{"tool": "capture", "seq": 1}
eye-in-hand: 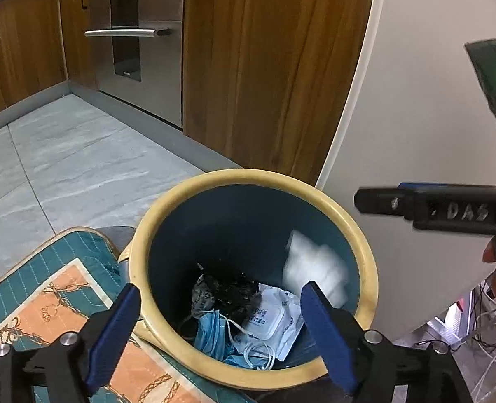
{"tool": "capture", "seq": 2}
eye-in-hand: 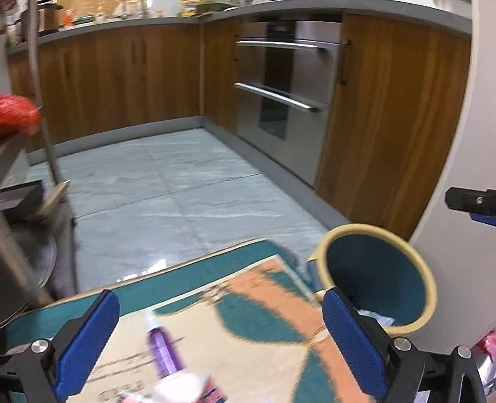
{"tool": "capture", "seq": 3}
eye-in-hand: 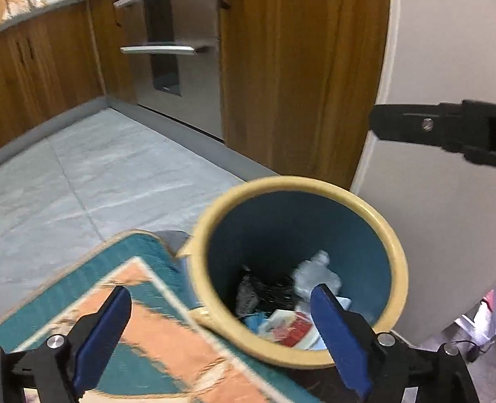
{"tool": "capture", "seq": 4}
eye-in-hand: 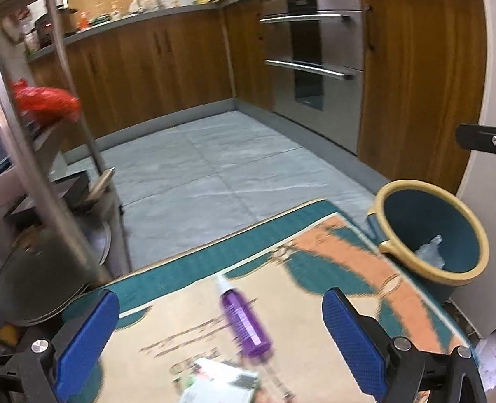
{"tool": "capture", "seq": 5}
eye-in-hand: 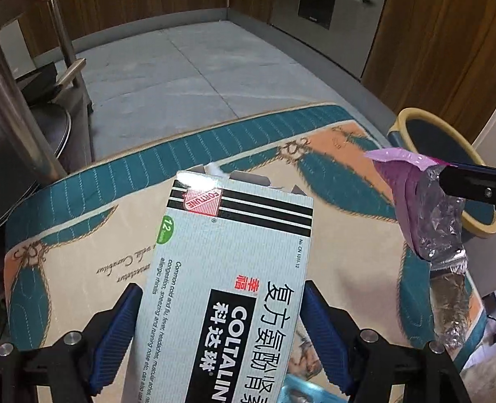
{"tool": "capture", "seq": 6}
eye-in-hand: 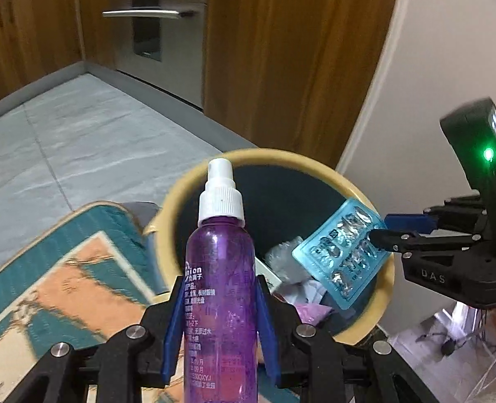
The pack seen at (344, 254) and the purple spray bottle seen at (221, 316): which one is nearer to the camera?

The purple spray bottle

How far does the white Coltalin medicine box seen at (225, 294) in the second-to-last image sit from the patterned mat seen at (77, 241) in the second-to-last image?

18.6 cm

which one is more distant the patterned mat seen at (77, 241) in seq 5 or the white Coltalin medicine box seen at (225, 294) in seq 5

The patterned mat

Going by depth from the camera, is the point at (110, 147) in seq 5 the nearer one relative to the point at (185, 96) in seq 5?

Yep

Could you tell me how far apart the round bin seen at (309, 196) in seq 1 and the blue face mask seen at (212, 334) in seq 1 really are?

23.9 cm

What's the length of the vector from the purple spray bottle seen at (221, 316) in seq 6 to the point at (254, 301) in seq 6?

1.7 cm

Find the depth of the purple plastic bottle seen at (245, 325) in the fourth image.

26.9 cm

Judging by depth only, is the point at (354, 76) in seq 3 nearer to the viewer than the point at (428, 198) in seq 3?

Nope

